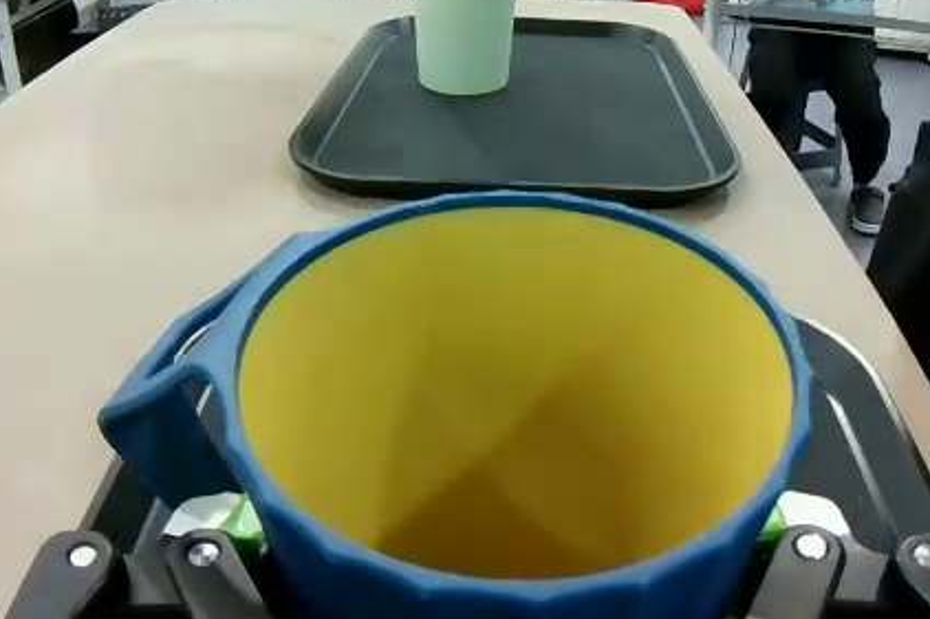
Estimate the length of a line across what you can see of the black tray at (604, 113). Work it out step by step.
True size ~ 26.9 cm
Edge pixels: (317, 103), (718, 116)
Size in pixels = sqrt((718 - 317)**2 + (116 - 103)**2) = 401 px
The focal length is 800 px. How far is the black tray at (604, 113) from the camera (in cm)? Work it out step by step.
Distance from the camera = focal length * true size / size in pixels = 800 * 26.9 / 401 = 53.7 cm
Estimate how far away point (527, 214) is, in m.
0.13
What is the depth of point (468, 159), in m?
0.47
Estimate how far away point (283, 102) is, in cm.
55.8
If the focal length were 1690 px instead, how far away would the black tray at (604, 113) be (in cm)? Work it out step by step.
Distance from the camera = focal length * true size / size in pixels = 1690 * 26.9 / 401 = 113.4 cm
